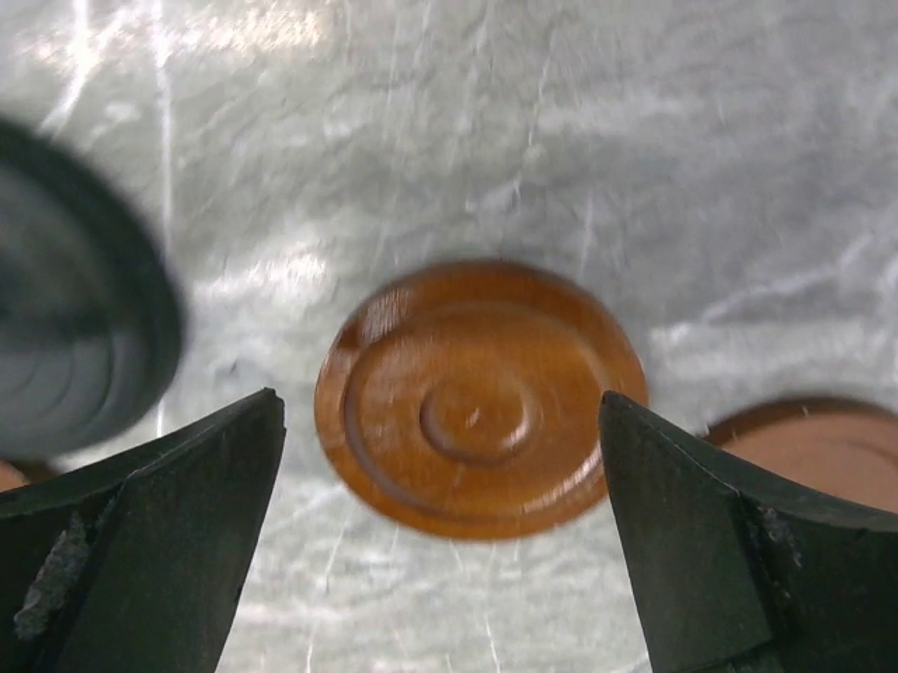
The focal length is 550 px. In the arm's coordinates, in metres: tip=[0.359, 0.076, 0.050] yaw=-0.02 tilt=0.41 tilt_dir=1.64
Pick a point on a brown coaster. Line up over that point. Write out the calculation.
Brown coaster: pixel (466, 377)
Spot straight below the gripper: (447, 354)
Error right in the picture ≈ 0.006 m
Error up in the picture ≈ -0.009 m
Picture right, in the arm's axes = (cos(yaw), sin(yaw)) = (cos(-0.02), sin(-0.02)) = (1.000, -0.020)
Picture up, in the arm's axes = (-sin(yaw), cos(yaw)) = (0.020, 1.000)
Move = error right × picture right + error up × picture up = 0.006 × (1.000, -0.020) + (-0.009) × (0.020, 1.000) = (0.006, -0.009) m
Goal = tip + move = (0.359, 0.076) + (0.006, -0.009) = (0.365, 0.067) m
Distance to move = √(0.006² + (-0.009)²) = 0.011 m
Lined up to begin with (within 0.02 m)? 0.011 < 0.02, so yes
